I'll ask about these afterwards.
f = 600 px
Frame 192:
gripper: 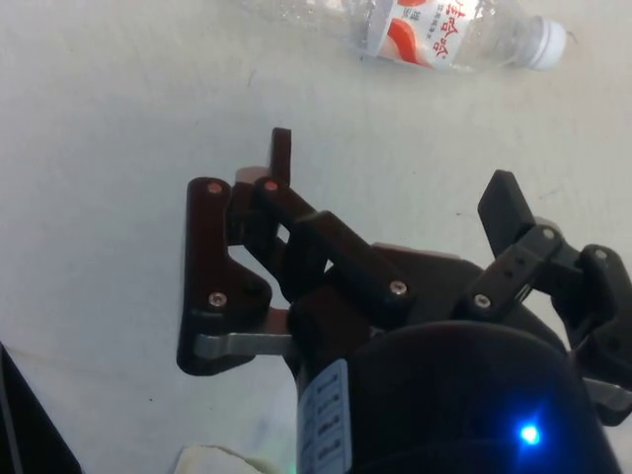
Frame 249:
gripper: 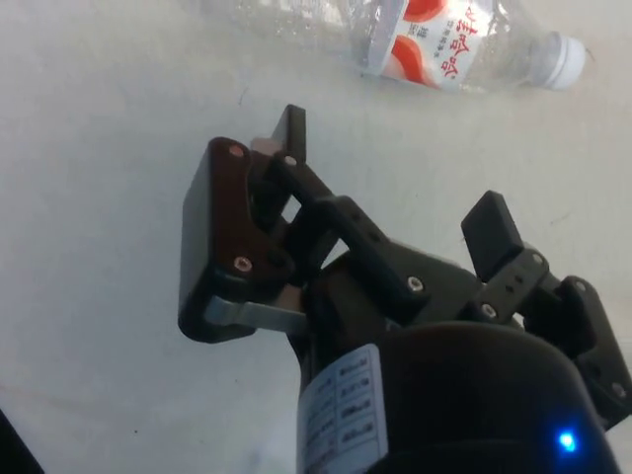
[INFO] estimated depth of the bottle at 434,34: 33 centimeters.
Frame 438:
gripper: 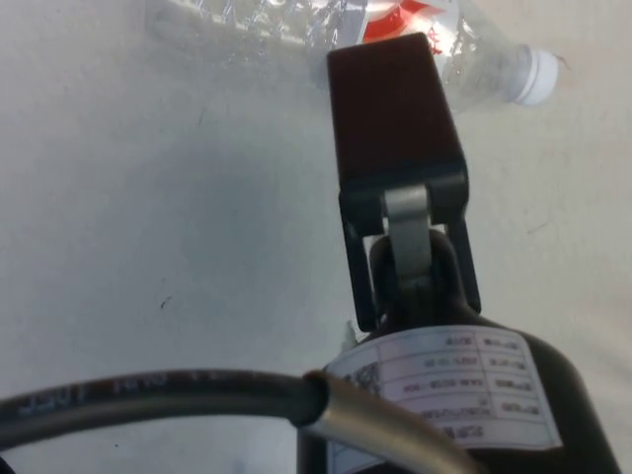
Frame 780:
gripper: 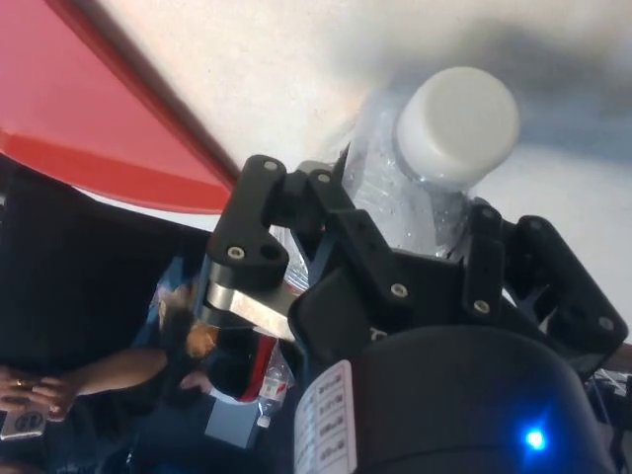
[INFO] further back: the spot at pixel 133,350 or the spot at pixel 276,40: The spot at pixel 133,350.
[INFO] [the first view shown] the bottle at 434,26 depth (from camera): 37 centimeters.
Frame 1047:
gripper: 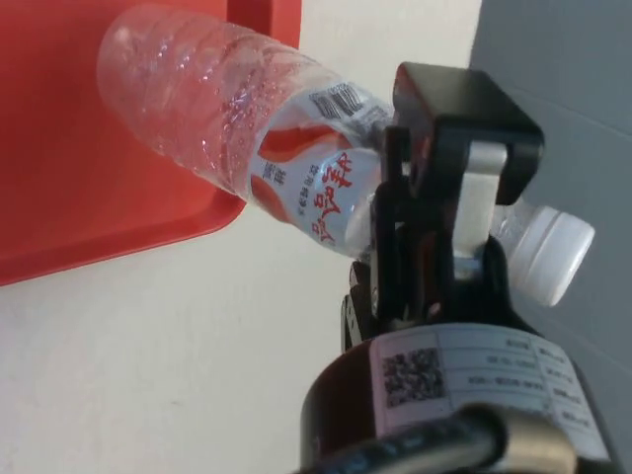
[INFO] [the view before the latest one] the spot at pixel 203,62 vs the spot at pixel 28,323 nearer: The spot at pixel 203,62.
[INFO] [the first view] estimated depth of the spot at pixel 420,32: 37 centimeters.
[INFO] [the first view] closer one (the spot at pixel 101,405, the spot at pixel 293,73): The spot at pixel 293,73.
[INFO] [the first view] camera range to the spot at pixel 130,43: 43 centimeters.
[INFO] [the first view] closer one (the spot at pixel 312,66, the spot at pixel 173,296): The spot at pixel 312,66.
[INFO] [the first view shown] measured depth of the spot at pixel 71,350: 62 centimeters.
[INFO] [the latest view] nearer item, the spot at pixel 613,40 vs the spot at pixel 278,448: The spot at pixel 278,448.
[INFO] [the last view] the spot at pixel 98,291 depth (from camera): 41 centimeters.
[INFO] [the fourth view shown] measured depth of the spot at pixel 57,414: 123 centimeters.
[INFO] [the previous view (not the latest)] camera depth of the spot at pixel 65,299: 130 centimeters.
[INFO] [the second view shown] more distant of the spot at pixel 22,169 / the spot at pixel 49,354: The spot at pixel 49,354.
